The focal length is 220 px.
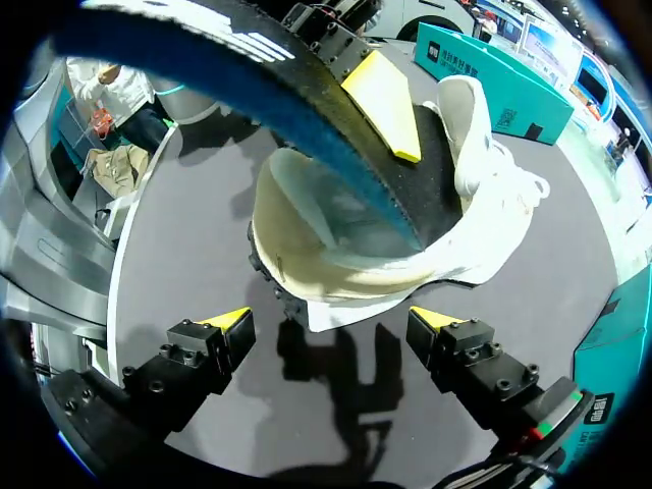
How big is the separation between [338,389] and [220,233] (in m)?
0.192

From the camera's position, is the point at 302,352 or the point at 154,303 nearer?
the point at 302,352

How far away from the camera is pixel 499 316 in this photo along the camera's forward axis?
0.505 ft

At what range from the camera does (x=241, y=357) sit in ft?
0.283

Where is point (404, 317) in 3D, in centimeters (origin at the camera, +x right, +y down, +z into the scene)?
(6.3, 7.0, 16.6)

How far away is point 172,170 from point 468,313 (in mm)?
442

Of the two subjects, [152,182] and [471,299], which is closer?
[471,299]

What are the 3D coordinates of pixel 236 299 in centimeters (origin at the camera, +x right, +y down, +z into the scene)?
(-8.6, 6.0, 18.0)

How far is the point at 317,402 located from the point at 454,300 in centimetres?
15.0

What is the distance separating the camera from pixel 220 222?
0.719ft

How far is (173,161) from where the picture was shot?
11.31 inches

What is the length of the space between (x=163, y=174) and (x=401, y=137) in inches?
14.96

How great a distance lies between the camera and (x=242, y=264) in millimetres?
196

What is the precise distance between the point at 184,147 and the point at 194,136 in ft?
0.101

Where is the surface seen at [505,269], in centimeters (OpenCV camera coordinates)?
(19.0, 3.8, 17.4)

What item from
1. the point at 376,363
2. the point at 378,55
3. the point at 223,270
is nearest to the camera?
the point at 378,55

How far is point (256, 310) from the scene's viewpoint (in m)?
0.175

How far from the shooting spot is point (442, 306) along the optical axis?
6.56 inches

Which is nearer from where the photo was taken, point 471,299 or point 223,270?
point 471,299

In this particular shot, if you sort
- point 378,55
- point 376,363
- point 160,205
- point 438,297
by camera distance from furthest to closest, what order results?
point 160,205
point 438,297
point 376,363
point 378,55

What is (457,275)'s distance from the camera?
16.6 centimetres

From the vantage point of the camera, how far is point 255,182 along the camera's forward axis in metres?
0.241

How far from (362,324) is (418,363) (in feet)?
0.200
